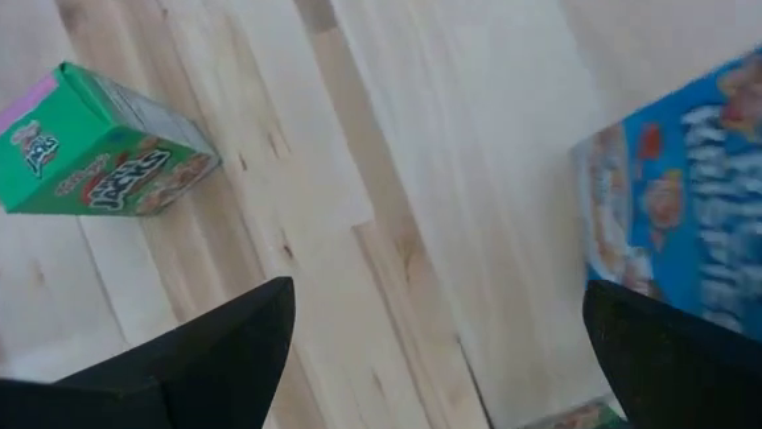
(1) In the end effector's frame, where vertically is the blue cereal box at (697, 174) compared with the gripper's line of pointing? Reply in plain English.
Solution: Should be 1.2 inches up.
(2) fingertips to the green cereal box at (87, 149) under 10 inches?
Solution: yes
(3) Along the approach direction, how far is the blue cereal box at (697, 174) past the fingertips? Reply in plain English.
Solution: 0.2 inches more.
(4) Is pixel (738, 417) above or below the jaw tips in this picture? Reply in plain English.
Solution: Pixel (738, 417) appears below the jaw tips in the picture.
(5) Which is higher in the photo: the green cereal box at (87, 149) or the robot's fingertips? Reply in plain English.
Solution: In the photo, the green cereal box at (87, 149) appears higher than the robot's fingertips.
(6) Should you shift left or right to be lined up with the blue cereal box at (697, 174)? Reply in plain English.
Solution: The answer is right.
